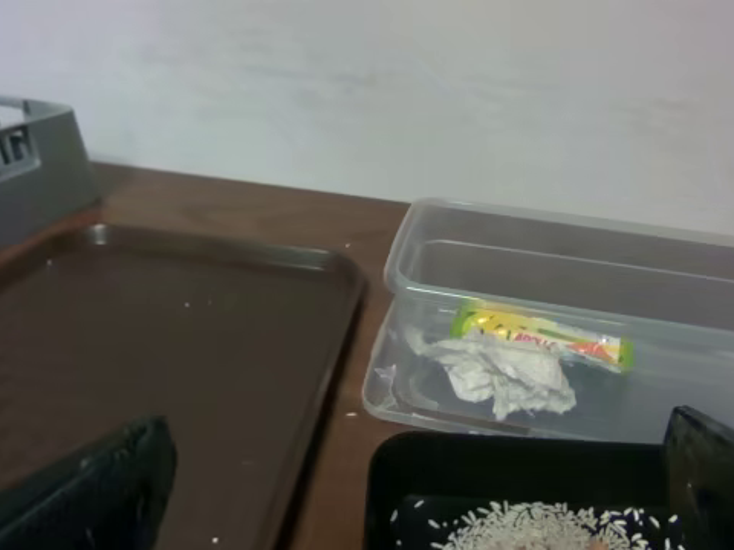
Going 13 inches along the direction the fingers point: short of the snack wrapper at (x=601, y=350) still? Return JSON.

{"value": false}

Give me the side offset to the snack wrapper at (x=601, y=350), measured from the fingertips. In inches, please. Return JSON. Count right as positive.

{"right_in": 5.5}

